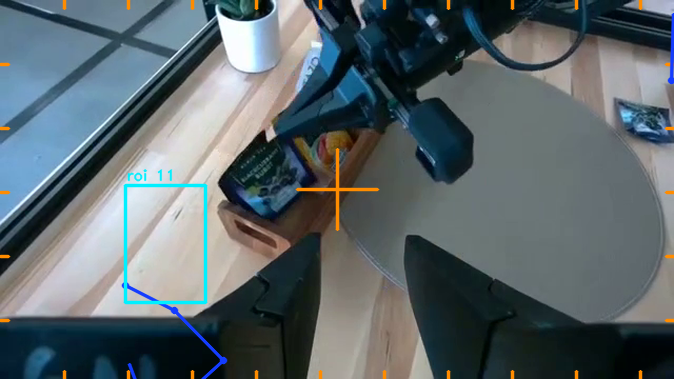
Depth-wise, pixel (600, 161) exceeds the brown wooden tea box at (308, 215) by 11 centimeters.
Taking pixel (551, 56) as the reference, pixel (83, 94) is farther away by 109 centimeters.
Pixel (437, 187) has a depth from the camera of 37 centimeters.
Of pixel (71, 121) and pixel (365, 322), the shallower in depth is pixel (365, 322).
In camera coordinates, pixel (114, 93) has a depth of 163 centimeters.
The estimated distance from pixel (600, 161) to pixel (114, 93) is 192 centimeters.
